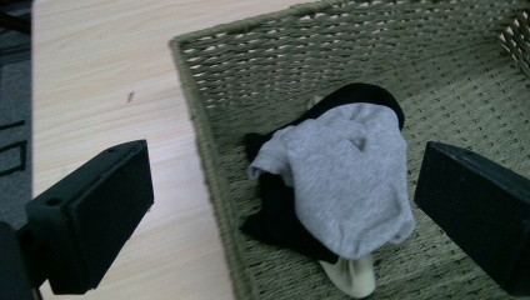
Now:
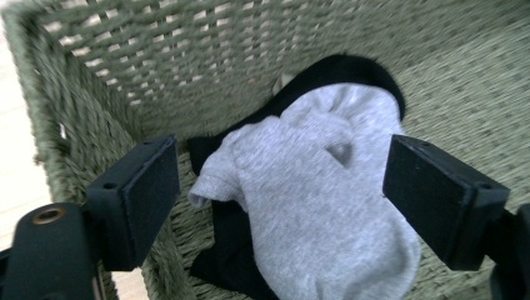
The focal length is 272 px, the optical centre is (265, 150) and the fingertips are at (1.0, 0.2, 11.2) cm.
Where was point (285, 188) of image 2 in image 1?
[319, 163]
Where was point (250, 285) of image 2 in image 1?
[289, 234]
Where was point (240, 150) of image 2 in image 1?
[288, 138]
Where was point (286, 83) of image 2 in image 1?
[318, 101]
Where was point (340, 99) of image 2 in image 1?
[357, 112]
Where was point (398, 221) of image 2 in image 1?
[395, 186]
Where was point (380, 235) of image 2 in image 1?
[383, 196]
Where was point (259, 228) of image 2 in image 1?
[301, 187]
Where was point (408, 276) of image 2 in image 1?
[401, 218]
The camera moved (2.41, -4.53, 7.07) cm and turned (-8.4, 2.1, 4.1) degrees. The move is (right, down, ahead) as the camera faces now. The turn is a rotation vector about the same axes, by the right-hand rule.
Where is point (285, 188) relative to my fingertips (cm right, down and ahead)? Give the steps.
Match in image 1: (319, 163)
Lens distortion: small
Corrected for the turn = (319, 163) rotated by (8.4, -2.1, -4.1) degrees = (308, 120)
Shift in y = 120 - 188 = -68 px
Pixels from centre = 120 - 150 = -30 px
Depth = (focal length * move down - pixels from centre * move ahead) / shift = (272 * (-4.53) - (-30) * 7.07) / (-68) = (-1232.16 - (-212.1)) / (-68) = -1020.06 / (-68) = 15.0 cm
Right of the camera = (x - centre x) * depth / focal length = (285 - 265) * 15.0 / 272 = 1.1 cm
Down from the camera = (y - centre y) * depth / focal length = (188 - 150) * 15.0 / 272 = 2.1 cm
From the fingertips = (right, down, depth) - fingertips = (1.1, 2.1, 15.0) - (1.0, 0.2, 11.2) = (0.1, 1.9, 3.8) cm
Between the fingers? no
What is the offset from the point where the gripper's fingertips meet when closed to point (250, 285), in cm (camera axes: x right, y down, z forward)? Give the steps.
Match in image 1: (289, 234)
Lens distortion: small
Corrected for the turn = (289, 234) rotated by (8.4, -2.1, -4.1) degrees = (283, 190)
Shift in y = 190 - 285 = -95 px
Pixels from centre = 190 - 150 = 40 px
Depth = (focal length * move down - pixels from centre * move ahead) / shift = (272 * (-4.53) - 40 * 7.07) / (-95) = (-1232.16 - 282.8) / (-95) = -1514.96 / (-95) = 15.9 cm
Right of the camera = (x - centre x) * depth / focal length = (250 - 265) * 15.9 / 272 = -0.9 cm
Down from the camera = (y - centre y) * depth / focal length = (285 - 150) * 15.9 / 272 = 7.9 cm
From the fingertips = (right, down, depth) - fingertips = (-0.9, 7.9, 15.9) - (1.0, 0.2, 11.2) = (-1.9, 7.7, 4.7) cm
Between the fingers? no
